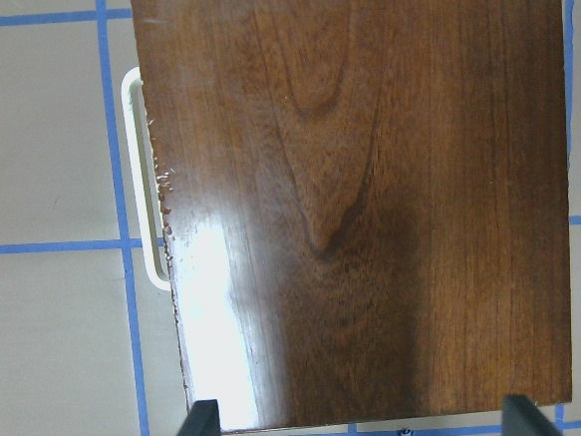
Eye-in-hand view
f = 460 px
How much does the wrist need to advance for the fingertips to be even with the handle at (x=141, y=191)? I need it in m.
Estimated 0.197 m.
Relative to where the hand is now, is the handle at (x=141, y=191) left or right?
My answer: left.
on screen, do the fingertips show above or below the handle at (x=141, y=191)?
In the image, the fingertips are below the handle at (x=141, y=191).
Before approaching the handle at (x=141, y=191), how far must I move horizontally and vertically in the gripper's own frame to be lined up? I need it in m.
Move the gripper 0.150 m to the left and 0.074 m up.
